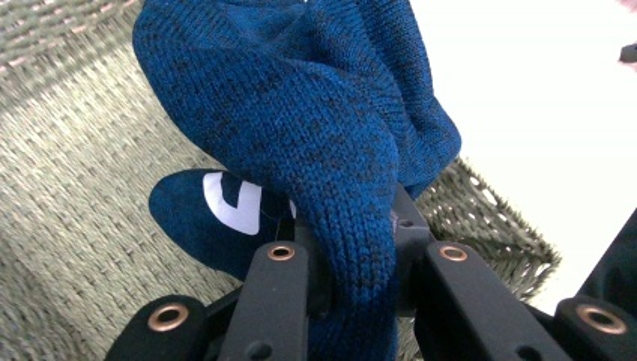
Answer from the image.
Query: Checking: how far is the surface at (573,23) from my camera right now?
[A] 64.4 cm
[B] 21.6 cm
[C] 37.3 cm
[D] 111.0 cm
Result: C
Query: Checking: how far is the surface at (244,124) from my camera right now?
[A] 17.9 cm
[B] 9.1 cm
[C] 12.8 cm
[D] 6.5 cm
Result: B
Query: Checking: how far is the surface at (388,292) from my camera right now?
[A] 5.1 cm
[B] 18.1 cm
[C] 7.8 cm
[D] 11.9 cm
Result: C
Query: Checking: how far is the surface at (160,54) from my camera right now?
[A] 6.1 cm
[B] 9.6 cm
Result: B
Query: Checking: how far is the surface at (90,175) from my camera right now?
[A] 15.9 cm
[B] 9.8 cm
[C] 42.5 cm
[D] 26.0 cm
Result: D
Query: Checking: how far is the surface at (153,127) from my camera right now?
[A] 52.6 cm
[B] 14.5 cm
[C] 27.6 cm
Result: C
